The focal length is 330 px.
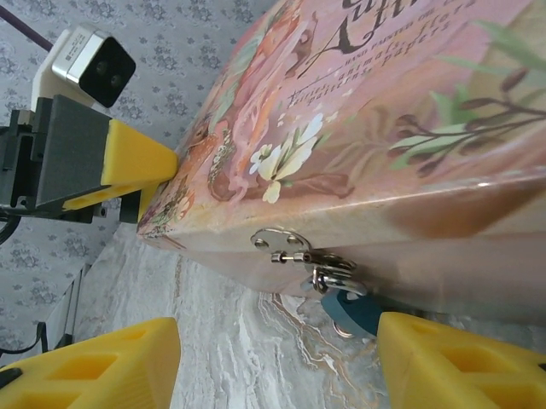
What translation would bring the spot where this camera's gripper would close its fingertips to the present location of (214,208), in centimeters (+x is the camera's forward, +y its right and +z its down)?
(3.2, -2.3, -3.4)

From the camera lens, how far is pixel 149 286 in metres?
0.362

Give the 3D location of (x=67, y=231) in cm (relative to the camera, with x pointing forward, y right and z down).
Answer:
(64.5, -40.3, 5.2)

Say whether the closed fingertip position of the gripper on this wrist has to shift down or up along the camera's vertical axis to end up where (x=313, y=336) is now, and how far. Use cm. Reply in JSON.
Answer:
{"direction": "down", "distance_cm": 3.2}

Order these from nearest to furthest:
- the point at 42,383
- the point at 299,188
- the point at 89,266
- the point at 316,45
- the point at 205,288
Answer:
the point at 42,383 → the point at 299,188 → the point at 316,45 → the point at 205,288 → the point at 89,266

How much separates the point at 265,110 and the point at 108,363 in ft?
0.338

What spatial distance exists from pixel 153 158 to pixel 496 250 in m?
0.160

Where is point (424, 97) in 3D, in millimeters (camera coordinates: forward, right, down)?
(71, 32, -23)

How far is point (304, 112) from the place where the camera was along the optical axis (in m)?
0.109

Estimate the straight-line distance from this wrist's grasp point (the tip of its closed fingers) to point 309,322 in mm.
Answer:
89

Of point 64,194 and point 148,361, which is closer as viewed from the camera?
point 148,361

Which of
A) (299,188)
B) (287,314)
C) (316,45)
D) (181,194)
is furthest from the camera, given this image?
(287,314)

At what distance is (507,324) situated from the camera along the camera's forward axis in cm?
11.3

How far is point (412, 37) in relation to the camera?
0.283ft

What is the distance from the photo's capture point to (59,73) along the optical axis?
8.43 inches

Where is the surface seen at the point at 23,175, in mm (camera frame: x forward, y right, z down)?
(176, -134, -16)

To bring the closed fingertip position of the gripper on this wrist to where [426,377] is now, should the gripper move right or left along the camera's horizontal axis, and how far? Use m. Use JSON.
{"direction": "right", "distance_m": 0.029}

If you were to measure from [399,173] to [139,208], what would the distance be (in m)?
0.219

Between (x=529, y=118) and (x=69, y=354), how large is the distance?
97 millimetres

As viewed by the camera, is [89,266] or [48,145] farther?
[89,266]

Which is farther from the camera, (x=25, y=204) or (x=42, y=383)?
(x=25, y=204)

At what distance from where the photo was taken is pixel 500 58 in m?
0.062

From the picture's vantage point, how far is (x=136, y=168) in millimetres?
173

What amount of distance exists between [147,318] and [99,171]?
0.690ft

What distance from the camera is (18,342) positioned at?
0.663 metres

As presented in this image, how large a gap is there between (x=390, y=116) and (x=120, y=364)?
3.10 inches

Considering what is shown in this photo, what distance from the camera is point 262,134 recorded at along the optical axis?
0.127 m
